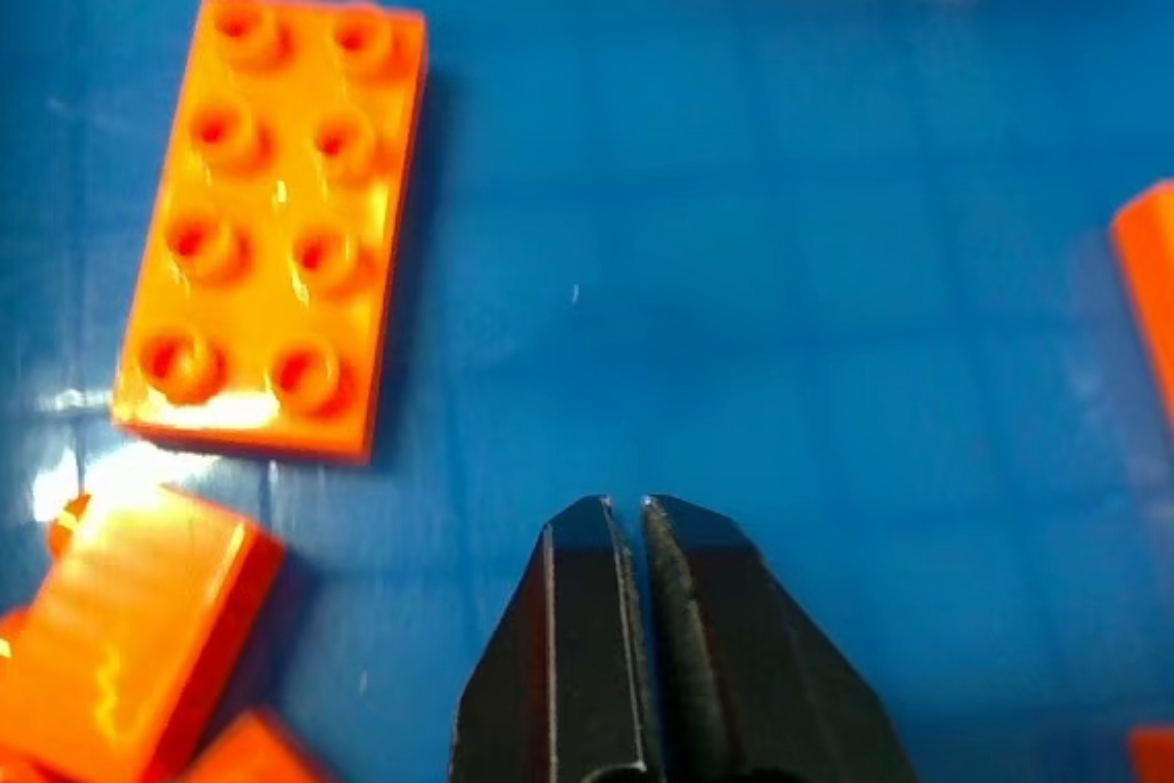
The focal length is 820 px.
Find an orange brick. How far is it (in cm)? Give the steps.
Position in the image: (252, 351)
Opposite edges: (158, 205), (396, 239)
Size in pixels = √((396 − 158)² + (239 − 205)²) = 240 px
Real size ≈ 3.0 cm
Distance from the camera = focal length × real size ÷ size in pixels = 820 × 3.0 ÷ 240 = 10.2 cm
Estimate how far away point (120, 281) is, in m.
0.111
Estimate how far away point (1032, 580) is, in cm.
11.2
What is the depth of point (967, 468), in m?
0.115
